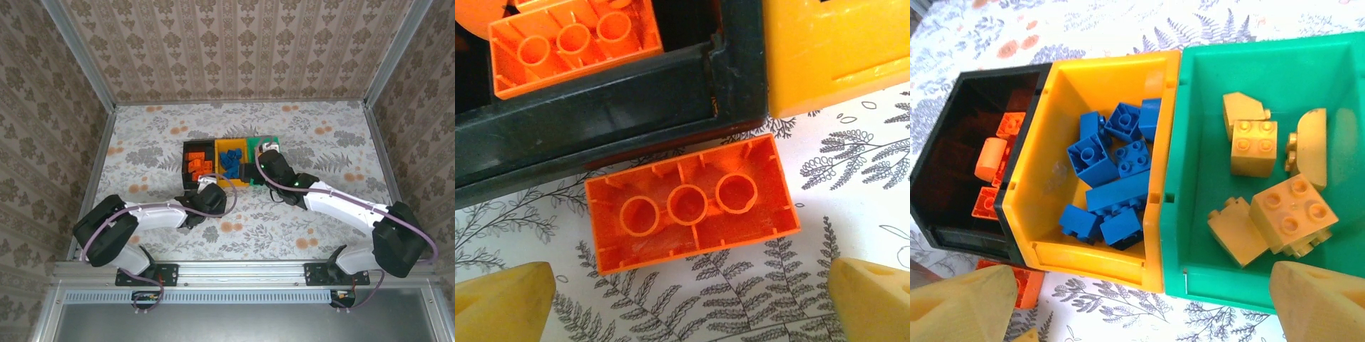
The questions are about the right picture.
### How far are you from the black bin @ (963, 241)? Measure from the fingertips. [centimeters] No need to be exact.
24 centimeters.

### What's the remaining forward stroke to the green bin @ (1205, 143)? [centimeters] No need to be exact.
18 centimeters.

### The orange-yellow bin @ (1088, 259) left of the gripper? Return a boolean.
True

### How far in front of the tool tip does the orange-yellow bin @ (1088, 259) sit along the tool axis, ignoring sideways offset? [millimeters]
91 millimeters.

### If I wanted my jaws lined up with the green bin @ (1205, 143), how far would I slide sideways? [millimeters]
62 millimeters right.

